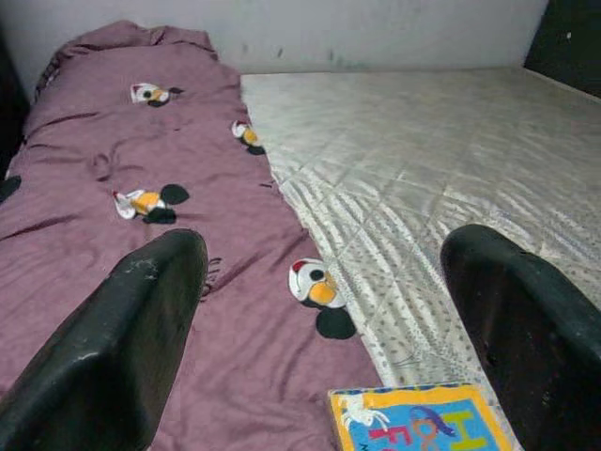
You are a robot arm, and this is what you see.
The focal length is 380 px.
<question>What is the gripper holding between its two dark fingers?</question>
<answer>Nothing, it looks empty</answer>
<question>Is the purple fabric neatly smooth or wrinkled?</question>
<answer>Wrinkled</answer>
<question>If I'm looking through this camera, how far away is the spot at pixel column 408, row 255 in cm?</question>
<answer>Approximately 59.4 centimeters</answer>
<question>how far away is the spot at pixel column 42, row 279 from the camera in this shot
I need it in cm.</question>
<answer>Approximately 48.6 centimeters</answer>
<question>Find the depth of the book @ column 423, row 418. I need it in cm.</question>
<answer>Approximately 37.4 centimeters</answer>
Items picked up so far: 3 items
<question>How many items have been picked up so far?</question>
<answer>3 items</answer>
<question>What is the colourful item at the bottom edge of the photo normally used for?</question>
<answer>Reading</answer>
